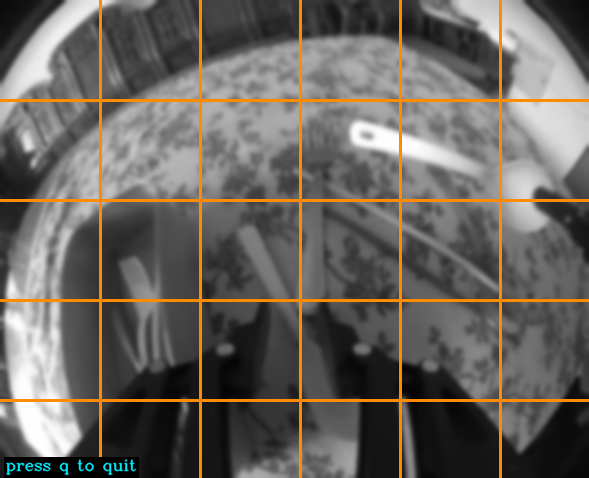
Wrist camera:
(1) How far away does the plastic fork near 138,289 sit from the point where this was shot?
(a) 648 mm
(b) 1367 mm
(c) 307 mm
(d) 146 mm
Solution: d
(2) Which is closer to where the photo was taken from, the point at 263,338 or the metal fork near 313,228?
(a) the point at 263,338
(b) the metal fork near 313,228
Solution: a
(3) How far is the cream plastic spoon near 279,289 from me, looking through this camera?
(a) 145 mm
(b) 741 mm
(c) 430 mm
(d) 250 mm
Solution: a
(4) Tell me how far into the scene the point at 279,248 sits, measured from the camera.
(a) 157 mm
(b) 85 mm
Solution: a
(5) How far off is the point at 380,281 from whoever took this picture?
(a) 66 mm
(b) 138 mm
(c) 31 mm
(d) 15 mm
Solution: b
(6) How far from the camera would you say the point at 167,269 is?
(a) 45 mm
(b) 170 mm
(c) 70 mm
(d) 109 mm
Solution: d
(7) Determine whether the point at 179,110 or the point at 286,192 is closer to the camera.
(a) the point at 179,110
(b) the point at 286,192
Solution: b
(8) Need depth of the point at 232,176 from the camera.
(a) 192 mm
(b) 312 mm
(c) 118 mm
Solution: a
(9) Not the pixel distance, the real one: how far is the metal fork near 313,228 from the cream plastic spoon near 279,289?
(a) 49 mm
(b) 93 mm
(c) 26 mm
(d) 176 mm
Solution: a
